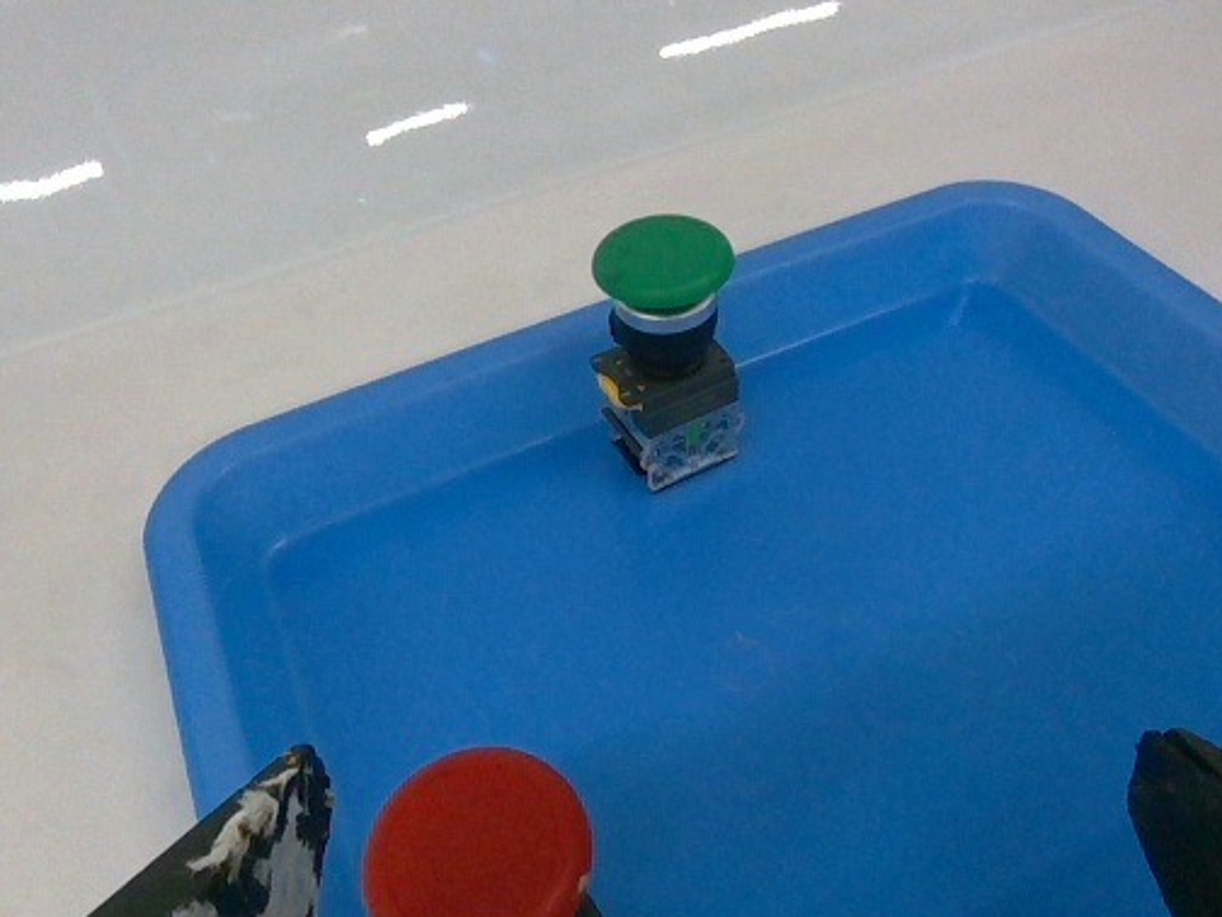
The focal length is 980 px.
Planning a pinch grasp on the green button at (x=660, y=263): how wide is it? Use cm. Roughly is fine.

4

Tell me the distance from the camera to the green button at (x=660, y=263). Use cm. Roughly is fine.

26

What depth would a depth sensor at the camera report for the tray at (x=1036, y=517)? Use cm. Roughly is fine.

30

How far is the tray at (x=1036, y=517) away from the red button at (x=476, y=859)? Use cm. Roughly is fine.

21

